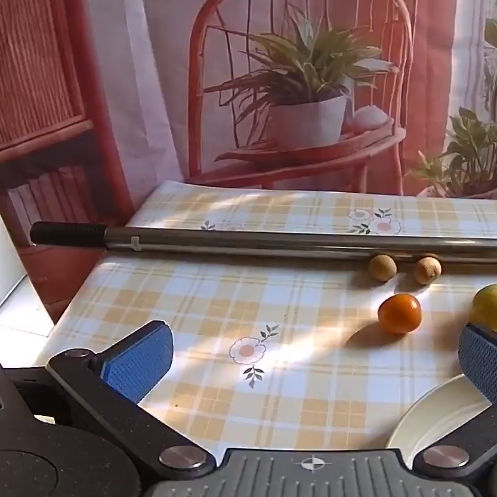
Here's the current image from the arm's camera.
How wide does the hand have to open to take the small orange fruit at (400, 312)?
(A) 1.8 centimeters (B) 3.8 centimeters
(B) 3.8 centimeters
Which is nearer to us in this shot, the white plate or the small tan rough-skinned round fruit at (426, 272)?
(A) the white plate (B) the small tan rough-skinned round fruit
(A) the white plate
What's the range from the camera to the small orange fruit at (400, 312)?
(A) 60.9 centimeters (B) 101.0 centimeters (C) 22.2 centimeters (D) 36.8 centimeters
(D) 36.8 centimeters
